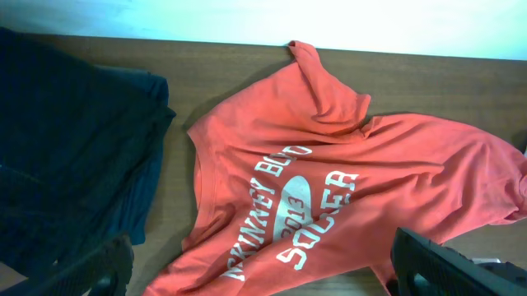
I need to move sideways to line up with the cloth @ (85, 124), and the move is 0.230 metres to the left.
Along the gripper's pointing direction, the cloth @ (85, 124) lies ahead of the fingertips by 0.247 metres.
